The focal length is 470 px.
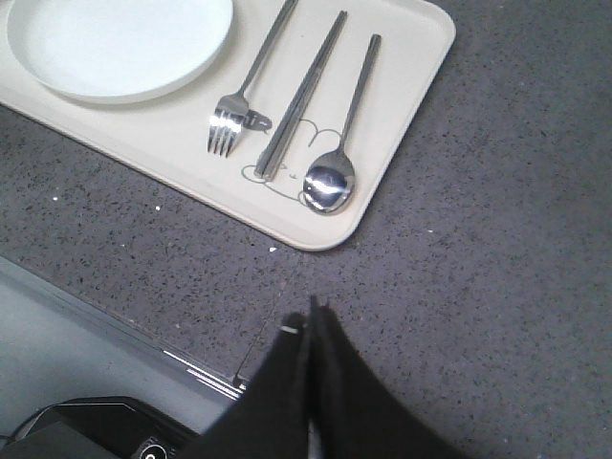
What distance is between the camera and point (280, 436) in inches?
2.58

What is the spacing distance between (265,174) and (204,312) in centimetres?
10.9

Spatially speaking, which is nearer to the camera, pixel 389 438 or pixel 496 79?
pixel 389 438

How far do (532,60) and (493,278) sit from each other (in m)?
0.212

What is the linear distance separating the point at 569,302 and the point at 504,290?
0.043 m

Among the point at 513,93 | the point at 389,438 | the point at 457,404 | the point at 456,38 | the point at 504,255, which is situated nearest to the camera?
the point at 389,438

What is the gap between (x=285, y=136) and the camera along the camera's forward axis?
365mm

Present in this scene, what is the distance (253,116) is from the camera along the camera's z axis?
0.374 meters

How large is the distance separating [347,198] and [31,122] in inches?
9.78

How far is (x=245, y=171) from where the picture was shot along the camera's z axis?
351mm

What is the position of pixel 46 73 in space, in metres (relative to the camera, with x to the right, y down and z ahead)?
(-0.206, -0.117, 0.382)

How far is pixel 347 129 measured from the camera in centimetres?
36.9

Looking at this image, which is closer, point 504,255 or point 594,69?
point 504,255

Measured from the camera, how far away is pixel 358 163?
35.7 centimetres

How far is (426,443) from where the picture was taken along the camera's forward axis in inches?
2.50

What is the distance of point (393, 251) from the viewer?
1.076 feet

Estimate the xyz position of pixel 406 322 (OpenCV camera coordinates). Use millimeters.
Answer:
(67, 68, 306)

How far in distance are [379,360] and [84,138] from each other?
26.4 centimetres

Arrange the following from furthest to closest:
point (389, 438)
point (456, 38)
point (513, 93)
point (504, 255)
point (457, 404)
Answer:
point (456, 38)
point (513, 93)
point (504, 255)
point (457, 404)
point (389, 438)

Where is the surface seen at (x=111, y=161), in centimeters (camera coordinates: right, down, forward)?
(-14.2, -4.3, 35.1)

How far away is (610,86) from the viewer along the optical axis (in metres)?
0.403

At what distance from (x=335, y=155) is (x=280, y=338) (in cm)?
26.5

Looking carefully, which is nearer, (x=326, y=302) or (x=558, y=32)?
(x=326, y=302)
